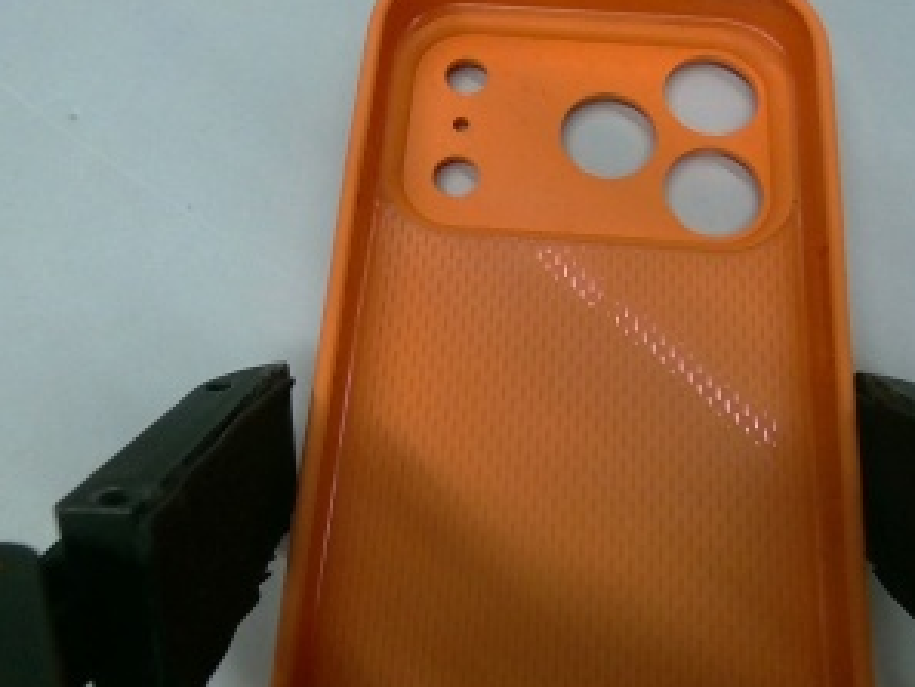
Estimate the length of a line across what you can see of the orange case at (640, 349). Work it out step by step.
Real size: about 6.8 cm
Endpoints: (320, 348), (847, 351)
Apparent size = sqrt((847 - 320)^2 + (351 - 348)^2) = 527 px
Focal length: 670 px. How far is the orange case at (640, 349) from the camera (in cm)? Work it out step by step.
Distance from the camera = focal length * real size / apparent size = 670 * 6.8 / 527 = 8.6 cm
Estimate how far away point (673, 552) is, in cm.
8.5
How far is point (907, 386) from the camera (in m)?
0.08
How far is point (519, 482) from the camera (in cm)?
8.8
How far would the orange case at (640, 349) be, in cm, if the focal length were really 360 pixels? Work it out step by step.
Distance from the camera = focal length * real size / apparent size = 360 * 6.8 / 527 = 4.6 cm
